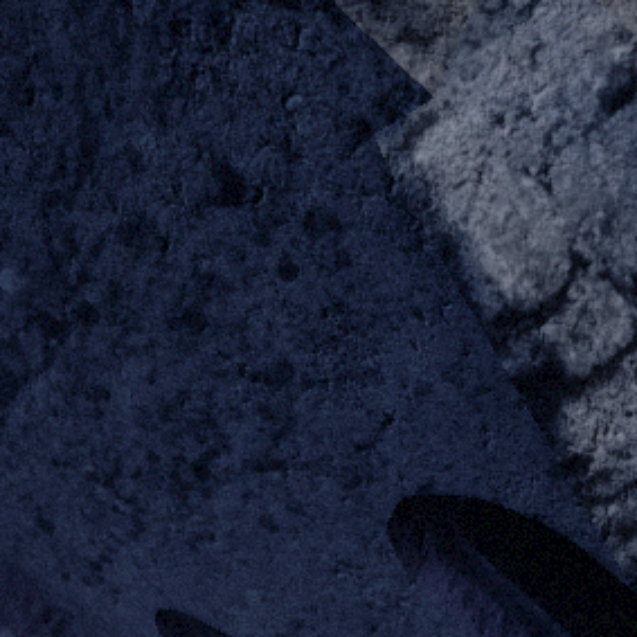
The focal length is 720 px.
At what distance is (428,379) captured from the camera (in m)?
2.55

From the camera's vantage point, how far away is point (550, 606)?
3.40m

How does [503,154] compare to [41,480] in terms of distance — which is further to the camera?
[41,480]

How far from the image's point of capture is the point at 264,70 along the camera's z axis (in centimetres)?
208

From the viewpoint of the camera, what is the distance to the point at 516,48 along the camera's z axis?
1654 millimetres

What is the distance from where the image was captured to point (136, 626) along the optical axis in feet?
18.7

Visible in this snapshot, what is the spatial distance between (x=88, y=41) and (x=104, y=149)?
16.4 inches

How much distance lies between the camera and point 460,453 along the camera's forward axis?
2.72 m

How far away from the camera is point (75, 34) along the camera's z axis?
2.38 meters

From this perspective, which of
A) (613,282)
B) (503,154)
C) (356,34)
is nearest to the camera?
(613,282)

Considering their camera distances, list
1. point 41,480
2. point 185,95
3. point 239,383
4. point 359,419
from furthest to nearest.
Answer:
1. point 41,480
2. point 239,383
3. point 359,419
4. point 185,95

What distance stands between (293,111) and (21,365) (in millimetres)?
2583

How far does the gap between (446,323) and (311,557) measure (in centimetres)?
188

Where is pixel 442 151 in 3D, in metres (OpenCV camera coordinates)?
(0.32, -0.44, 1.80)

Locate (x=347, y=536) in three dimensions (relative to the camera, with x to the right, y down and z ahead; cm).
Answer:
(16, 97, 348)

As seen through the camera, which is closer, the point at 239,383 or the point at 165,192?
the point at 165,192

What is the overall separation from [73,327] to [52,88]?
129 centimetres

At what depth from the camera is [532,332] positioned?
5.04 feet

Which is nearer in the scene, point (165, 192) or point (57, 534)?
point (165, 192)

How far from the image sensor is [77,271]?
3.25 metres

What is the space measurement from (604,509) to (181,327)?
2.09 meters

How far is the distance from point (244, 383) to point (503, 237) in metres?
1.74

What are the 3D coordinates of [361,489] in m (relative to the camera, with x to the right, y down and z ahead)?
(0.20, 0.70, 3.19)
